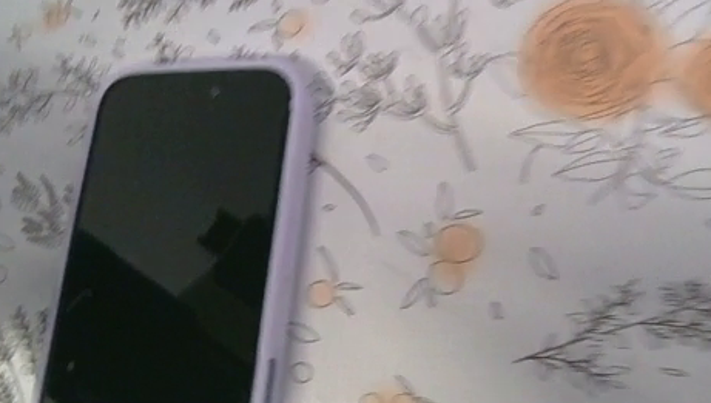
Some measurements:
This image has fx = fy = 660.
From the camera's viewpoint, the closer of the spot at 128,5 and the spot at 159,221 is the spot at 159,221.
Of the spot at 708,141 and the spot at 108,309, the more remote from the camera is the spot at 108,309.
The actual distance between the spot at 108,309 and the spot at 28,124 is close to 0.09 m.
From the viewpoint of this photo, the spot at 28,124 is 0.25 m away.
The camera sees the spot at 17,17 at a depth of 0.26 m.
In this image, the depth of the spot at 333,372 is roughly 0.19 m.
